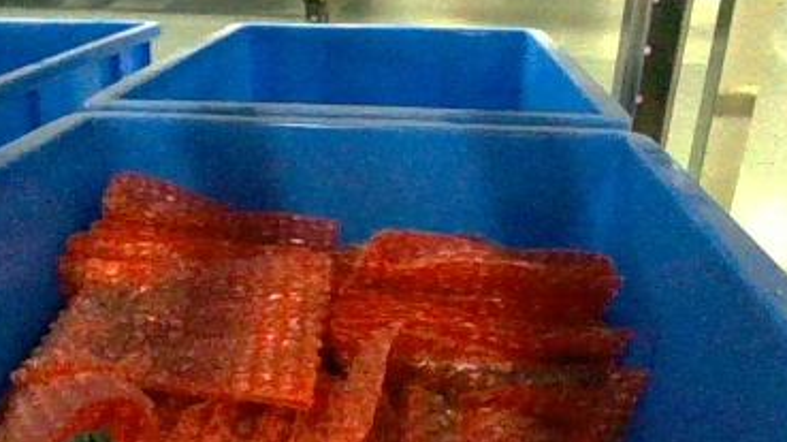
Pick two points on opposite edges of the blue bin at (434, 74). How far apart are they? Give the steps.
True span ≈ 33.9 cm
Edges: (158, 66), (590, 80)
Span in pixels = √((590 − 158)² + (80 − 66)²) = 432 px
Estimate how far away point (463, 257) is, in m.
0.434
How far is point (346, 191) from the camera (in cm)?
52.5
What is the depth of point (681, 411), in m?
0.350
